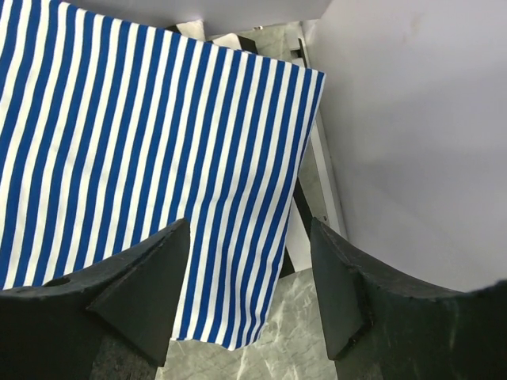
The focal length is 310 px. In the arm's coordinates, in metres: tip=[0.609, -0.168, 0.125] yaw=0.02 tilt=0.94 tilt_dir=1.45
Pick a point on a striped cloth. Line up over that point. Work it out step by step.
Striped cloth: at (138, 127)
Spot straight below the gripper: (234, 219)
Offset right in the picture ≈ -0.065 m
Offset up in the picture ≈ 0.061 m
Picture right, in the arm's axes = (cos(yaw), sin(yaw)) = (cos(0.02), sin(0.02)) = (1.000, 0.020)
Picture up, in the arm's axes = (-sin(yaw), cos(yaw)) = (-0.020, 1.000)
Move = offset right × picture right + offset up × picture up = -0.065 × (1.000, 0.020) + 0.061 × (-0.020, 1.000) = (-0.066, 0.060) m
Goal = tip + move = (0.609, -0.168) + (-0.066, 0.060) = (0.543, -0.108) m
Length of the move = √((-0.066)² + 0.060²) = 0.089 m
Lined up to begin with (within 0.02 m)? 0.089 ≥ 0.02, so no
